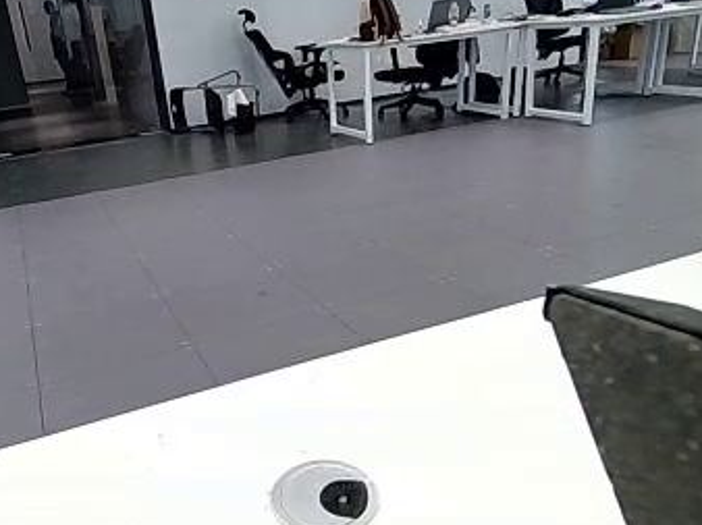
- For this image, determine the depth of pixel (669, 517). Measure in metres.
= 0.075
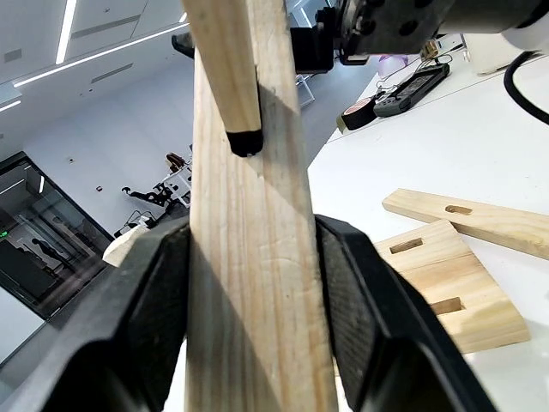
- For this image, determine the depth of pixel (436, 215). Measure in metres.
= 0.290
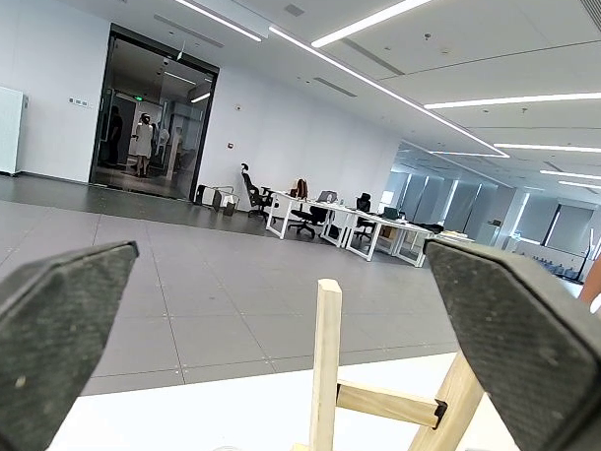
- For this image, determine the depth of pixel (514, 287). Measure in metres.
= 0.065
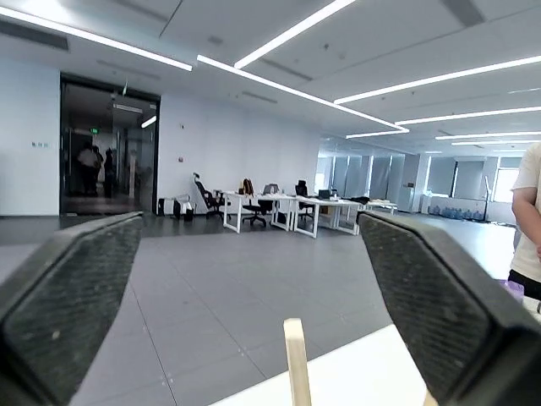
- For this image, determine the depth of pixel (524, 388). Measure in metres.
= 0.045
